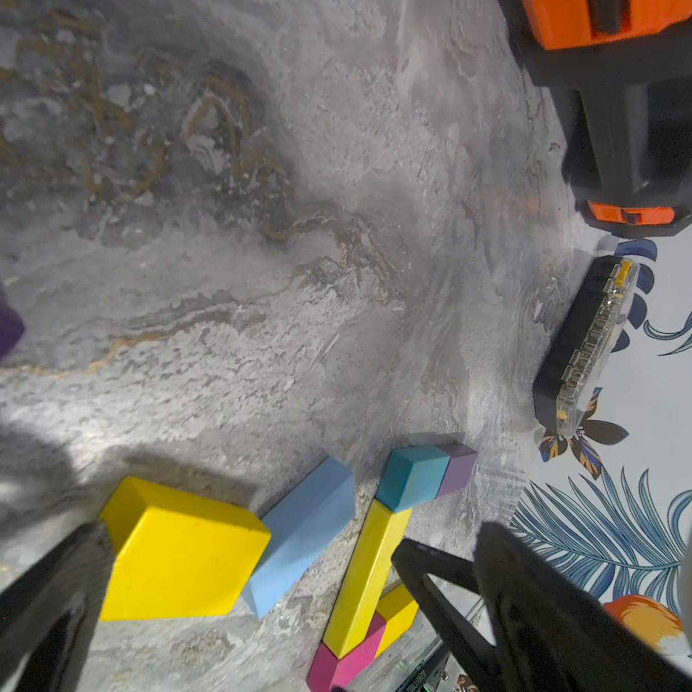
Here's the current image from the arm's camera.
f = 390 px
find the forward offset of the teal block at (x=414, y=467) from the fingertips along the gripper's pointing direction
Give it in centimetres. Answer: 10.2 cm
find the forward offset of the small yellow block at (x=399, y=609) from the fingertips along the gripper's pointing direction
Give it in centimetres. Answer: 10.6 cm
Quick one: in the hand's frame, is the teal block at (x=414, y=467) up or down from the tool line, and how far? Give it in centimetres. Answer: down: 7.8 cm
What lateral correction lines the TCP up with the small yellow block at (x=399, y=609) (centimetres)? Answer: right: 8.0 cm
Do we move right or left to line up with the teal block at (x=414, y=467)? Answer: right
